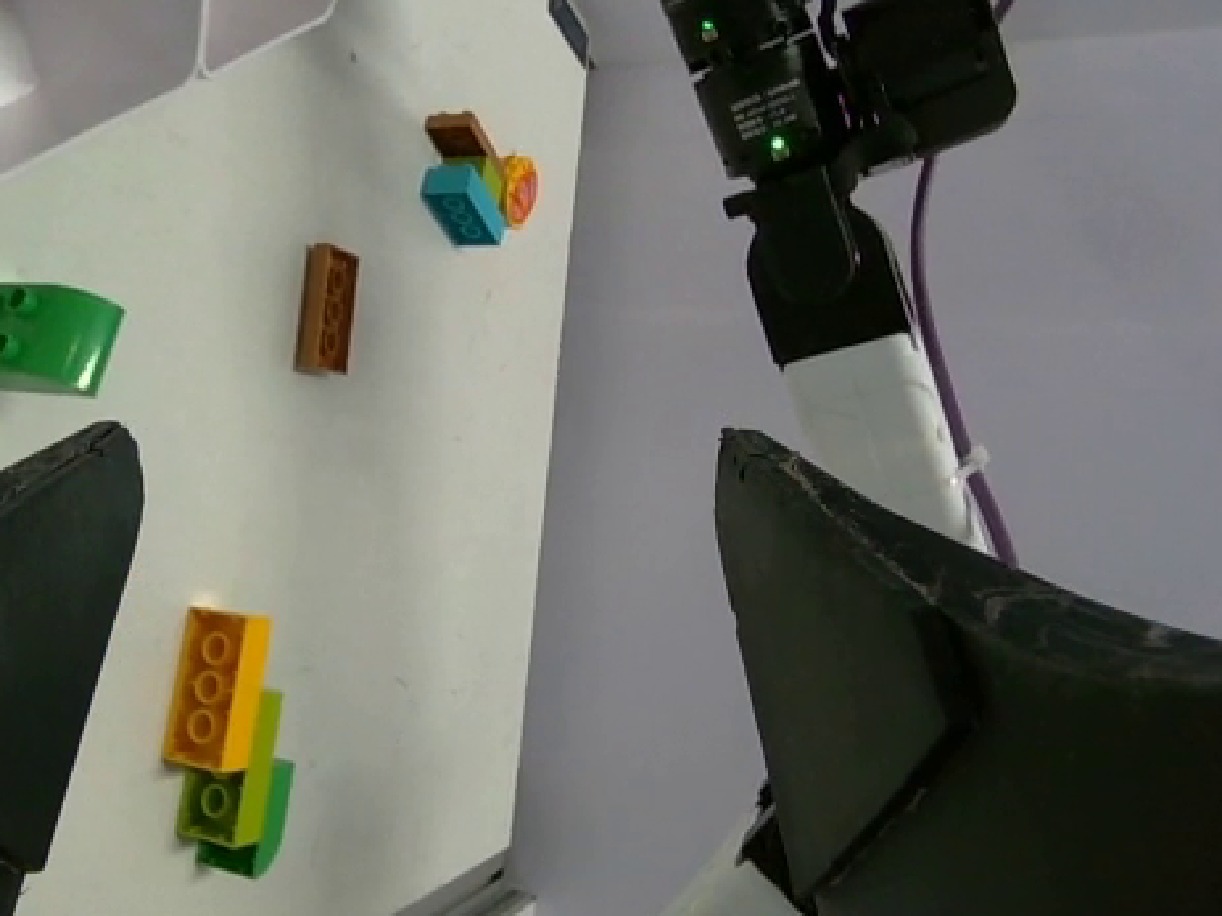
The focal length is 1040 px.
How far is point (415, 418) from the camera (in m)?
0.645
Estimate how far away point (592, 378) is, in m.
0.944
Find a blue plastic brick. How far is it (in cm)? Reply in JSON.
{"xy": [455, 191], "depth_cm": 63.5}
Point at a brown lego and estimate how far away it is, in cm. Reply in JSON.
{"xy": [331, 270], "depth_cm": 52.6}
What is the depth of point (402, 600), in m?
0.637
